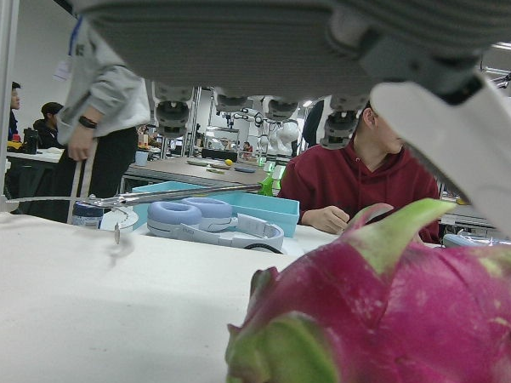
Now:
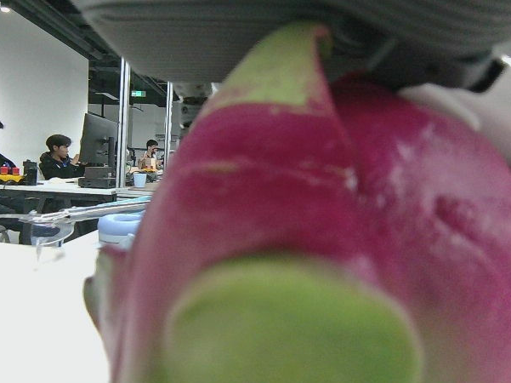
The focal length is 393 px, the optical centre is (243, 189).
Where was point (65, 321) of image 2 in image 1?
[171, 311]
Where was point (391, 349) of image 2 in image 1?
out of view
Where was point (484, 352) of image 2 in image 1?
out of view
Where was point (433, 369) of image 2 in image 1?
out of view
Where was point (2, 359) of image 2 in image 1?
[138, 345]
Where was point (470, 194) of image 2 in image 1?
out of view
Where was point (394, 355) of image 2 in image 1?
out of view
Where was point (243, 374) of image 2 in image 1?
out of view
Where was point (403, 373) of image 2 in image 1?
out of view
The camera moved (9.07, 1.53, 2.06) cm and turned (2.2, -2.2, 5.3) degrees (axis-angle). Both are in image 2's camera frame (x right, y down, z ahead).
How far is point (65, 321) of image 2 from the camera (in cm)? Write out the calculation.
Same point in image 1: (171, 311)
Lens distortion: small
Without the rotation = (171, 311) rotated by (-2.2, 2.2, -5.3) degrees = (198, 332)
Parallax in x = 198 − 65 = 133 px
Pixels from centre = 198 − 243 = -45 px
Depth = (focal length × move right − pixels from centre × move ahead) / parallax = (393 × 9.07 − (-45) × 2.06) / 133 = (3564.51 − (-92.7)) / 133 = 3657.21 / 133 = 27.5 cm
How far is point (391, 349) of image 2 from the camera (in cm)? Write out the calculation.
Same point in image 1: out of view, so can't triangulate
Estimated depth ≈ 6.2 cm
